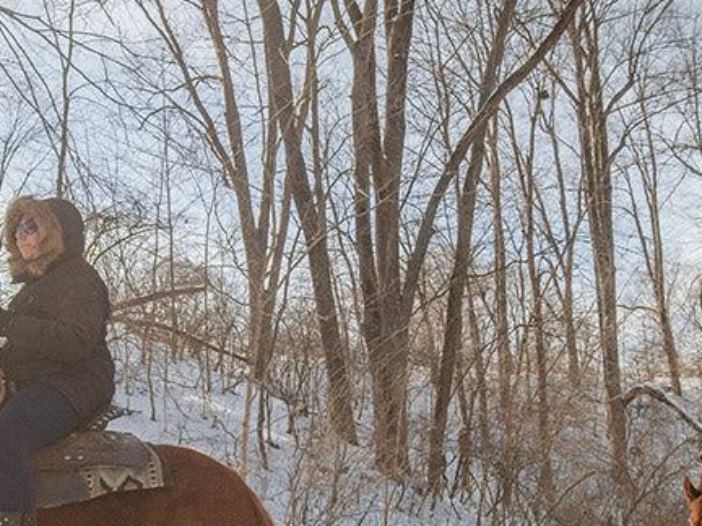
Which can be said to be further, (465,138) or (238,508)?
(465,138)

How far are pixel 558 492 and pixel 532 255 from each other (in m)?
10.9

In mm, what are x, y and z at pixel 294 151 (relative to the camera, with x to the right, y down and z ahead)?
(-707, -1307, 10577)

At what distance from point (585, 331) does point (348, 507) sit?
45.9 feet

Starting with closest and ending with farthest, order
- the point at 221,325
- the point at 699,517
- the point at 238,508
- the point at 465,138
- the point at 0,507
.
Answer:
the point at 0,507, the point at 238,508, the point at 699,517, the point at 465,138, the point at 221,325

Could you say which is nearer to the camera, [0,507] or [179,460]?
[0,507]

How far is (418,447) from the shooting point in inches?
476

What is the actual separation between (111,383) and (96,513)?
24.9 inches

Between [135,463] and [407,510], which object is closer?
[135,463]

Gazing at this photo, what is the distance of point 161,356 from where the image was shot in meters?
16.1

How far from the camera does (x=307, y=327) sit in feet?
34.8

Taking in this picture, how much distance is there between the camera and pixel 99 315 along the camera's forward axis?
12.3 feet

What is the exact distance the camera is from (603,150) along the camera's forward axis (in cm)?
2292

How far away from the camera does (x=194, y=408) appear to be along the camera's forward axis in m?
14.2

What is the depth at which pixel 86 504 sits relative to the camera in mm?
3459

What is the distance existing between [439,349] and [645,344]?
12072 mm

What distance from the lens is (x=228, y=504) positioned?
3.75m

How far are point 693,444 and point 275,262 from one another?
337 inches

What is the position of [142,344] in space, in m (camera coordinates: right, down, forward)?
(-4.00, 1.59, 15.77)

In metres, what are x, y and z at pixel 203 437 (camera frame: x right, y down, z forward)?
(-2.21, 2.63, 12.24)

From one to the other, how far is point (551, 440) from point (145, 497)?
25.4 feet

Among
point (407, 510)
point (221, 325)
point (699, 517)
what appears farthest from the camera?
point (221, 325)

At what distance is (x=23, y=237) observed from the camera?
3811mm
